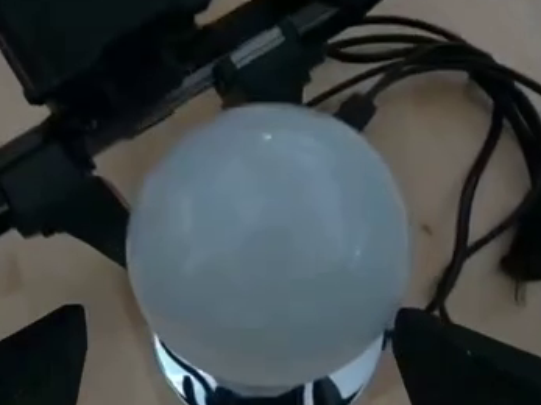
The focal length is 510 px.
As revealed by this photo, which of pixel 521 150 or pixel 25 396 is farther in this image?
pixel 521 150

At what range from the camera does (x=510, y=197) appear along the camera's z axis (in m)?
0.262

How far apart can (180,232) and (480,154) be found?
0.208m

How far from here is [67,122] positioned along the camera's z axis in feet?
0.490

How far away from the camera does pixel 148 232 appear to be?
102 mm

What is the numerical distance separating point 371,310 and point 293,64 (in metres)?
0.096

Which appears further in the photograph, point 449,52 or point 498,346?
point 449,52

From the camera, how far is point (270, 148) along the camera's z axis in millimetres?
101

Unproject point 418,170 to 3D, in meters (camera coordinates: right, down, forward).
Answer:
(0.071, -0.015, 0.265)

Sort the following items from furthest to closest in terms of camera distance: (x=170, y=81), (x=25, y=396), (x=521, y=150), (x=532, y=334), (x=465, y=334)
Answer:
(x=521, y=150) > (x=532, y=334) > (x=170, y=81) > (x=465, y=334) > (x=25, y=396)

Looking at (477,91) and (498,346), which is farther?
(477,91)

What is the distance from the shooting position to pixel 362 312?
0.103 metres

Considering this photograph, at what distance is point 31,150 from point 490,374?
12.9 centimetres

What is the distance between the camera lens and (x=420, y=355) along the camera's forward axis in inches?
3.91

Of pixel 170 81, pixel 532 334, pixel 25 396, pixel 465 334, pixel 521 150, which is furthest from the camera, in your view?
pixel 521 150

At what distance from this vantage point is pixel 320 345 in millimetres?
102

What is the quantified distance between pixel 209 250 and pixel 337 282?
0.025 meters

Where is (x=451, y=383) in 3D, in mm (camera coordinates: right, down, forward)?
(30, 31, 90)

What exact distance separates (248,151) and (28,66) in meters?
0.047

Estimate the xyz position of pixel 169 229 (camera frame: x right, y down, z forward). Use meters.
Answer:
(-0.020, 0.005, 0.099)

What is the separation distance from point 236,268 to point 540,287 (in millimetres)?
198

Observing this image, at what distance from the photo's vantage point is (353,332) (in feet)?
0.340

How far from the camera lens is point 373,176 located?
0.107m
